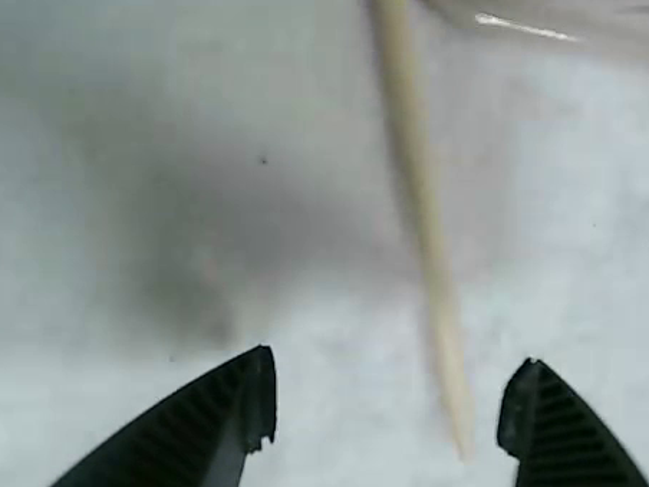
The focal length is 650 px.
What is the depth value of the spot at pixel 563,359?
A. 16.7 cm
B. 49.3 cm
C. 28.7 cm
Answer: A.
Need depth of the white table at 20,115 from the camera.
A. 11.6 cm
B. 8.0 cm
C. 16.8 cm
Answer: A.
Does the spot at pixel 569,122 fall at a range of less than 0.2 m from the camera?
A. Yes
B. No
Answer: A.
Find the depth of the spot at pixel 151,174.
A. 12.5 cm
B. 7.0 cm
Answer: A.
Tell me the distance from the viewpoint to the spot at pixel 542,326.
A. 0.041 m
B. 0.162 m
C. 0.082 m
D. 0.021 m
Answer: B.
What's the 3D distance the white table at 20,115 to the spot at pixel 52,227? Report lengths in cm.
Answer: 2.1 cm
